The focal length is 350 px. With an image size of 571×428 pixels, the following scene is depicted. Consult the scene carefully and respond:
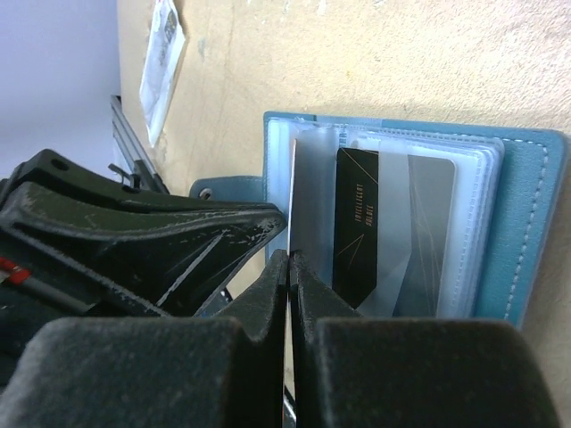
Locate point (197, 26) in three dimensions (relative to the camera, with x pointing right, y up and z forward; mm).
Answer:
(-75, 154, 279)

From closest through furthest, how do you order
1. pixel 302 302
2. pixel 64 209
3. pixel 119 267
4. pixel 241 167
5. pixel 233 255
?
1. pixel 302 302
2. pixel 64 209
3. pixel 119 267
4. pixel 233 255
5. pixel 241 167

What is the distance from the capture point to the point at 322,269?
16.4 cm

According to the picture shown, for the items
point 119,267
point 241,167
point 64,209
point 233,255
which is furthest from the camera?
point 241,167

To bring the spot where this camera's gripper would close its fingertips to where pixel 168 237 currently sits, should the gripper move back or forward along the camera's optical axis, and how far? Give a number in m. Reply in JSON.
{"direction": "forward", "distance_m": 0.019}

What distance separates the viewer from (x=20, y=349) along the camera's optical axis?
0.510ft

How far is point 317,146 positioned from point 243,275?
0.16 m

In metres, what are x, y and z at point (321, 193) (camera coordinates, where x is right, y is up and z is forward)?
(0.013, 0.011, 0.153)

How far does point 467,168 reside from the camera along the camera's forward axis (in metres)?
0.10

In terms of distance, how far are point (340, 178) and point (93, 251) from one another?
0.11 meters

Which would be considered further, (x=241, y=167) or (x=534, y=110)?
(x=241, y=167)

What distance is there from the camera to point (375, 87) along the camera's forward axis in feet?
0.47

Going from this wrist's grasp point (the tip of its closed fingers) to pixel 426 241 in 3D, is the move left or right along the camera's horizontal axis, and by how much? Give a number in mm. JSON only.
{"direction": "right", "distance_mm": 45}

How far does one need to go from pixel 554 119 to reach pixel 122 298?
6.94 inches

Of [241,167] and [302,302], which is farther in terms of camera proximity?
[241,167]

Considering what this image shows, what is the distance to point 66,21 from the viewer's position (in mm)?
518

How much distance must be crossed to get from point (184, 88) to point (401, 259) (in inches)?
11.08

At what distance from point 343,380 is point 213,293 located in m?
0.17

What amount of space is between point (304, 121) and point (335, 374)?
5.89 inches

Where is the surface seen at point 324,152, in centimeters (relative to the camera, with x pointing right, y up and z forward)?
(1.4, 2.8, 14.8)

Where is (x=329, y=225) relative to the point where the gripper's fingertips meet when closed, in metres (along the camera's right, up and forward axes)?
(0.018, 0.013, 0.006)

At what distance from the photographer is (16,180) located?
0.481 feet

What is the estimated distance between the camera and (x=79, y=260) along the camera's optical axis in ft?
0.48

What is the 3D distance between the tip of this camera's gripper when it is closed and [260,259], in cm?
10.6

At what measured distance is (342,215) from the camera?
150mm

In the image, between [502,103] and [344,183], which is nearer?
[502,103]

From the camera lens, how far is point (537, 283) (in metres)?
0.10
